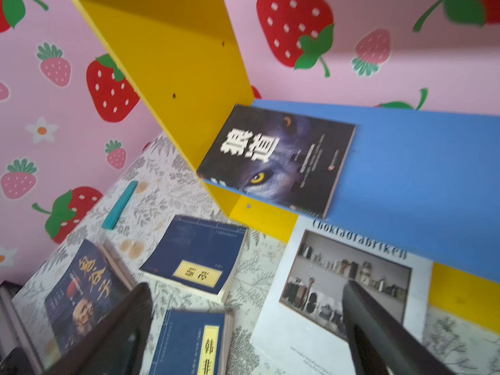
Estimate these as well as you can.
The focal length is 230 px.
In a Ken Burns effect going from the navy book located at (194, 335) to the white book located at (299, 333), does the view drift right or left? right
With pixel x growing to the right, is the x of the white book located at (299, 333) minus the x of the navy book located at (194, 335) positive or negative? positive
